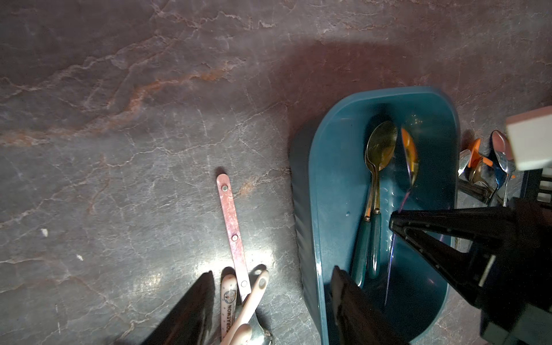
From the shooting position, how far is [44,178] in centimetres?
14.1

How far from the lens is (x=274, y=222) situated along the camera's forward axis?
206 millimetres

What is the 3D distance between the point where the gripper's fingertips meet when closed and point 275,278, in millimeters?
135

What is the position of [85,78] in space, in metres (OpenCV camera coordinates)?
(-0.137, -0.063, 0.140)

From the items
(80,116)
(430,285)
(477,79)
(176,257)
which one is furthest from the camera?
(477,79)

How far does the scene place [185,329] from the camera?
2.63 inches

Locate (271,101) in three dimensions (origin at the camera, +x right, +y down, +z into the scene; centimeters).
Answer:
(-0.2, -6.3, 18.7)

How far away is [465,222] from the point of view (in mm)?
156

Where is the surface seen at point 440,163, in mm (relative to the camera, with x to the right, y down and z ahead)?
(174, -8, 203)

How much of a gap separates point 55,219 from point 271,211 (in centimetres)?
17.3

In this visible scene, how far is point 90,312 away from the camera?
16.3 cm

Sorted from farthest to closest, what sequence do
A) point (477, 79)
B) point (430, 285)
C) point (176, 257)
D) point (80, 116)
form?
point (477, 79) > point (430, 285) > point (176, 257) > point (80, 116)

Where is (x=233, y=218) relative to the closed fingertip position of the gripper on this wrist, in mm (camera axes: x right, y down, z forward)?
(-38, -9, 85)

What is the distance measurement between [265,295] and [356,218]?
0.451ft

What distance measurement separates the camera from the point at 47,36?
0.131 metres

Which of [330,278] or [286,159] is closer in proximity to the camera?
[286,159]

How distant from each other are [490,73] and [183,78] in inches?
16.62

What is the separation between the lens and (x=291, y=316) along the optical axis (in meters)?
0.230

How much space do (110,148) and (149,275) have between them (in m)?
0.108

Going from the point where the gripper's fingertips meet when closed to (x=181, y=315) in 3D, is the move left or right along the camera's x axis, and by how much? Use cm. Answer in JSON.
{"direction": "left", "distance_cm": 3.2}

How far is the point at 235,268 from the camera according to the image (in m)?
0.186

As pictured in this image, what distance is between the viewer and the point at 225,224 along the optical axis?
0.189 metres

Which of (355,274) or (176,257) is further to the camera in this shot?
(355,274)

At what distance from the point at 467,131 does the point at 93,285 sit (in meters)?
0.481

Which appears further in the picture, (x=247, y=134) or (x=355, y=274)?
(x=355, y=274)

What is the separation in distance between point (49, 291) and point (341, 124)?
293mm

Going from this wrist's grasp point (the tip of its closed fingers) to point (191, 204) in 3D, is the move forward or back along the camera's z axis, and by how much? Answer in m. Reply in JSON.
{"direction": "forward", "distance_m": 0.081}
